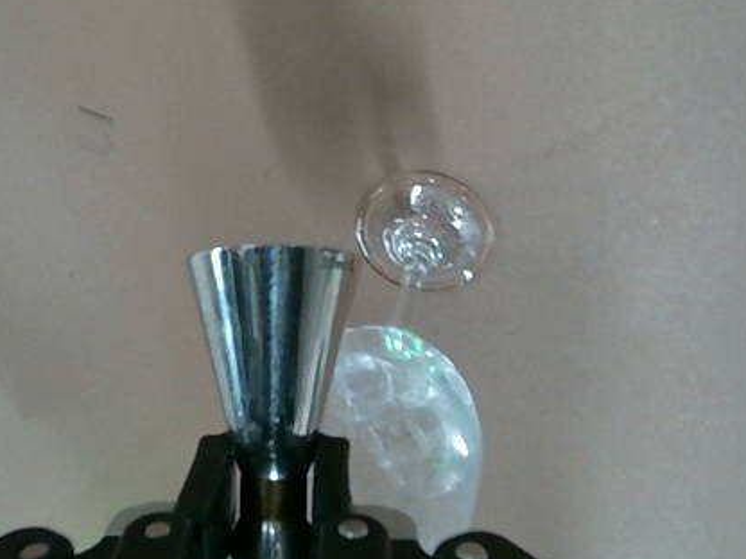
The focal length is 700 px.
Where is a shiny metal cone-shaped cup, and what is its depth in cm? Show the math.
Location: (271, 301)
Endpoints: (273, 246), (273, 479)
Apparent size = 479 - 246 = 233 px
Real size ~ 5.0 cm
Depth = focal length * real size / apparent size = 700 * 5.0 / 233 = 15.0 cm
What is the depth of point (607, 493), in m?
0.42
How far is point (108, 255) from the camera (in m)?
0.42
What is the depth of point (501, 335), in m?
0.38
